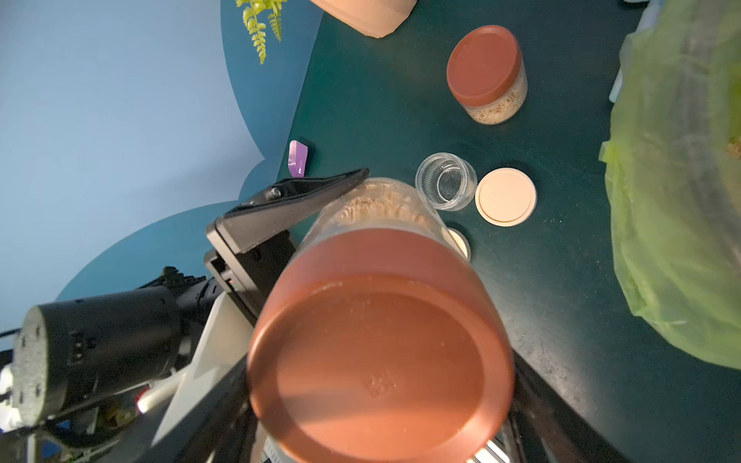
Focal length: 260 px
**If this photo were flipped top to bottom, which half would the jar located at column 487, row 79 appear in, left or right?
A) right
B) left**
A

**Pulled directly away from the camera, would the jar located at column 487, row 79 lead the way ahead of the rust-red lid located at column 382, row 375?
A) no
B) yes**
B

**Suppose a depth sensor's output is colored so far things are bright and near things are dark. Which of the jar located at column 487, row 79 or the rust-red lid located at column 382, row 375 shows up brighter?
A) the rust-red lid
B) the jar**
B

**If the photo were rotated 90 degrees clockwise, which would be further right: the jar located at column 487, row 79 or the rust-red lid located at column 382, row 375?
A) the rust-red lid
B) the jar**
B

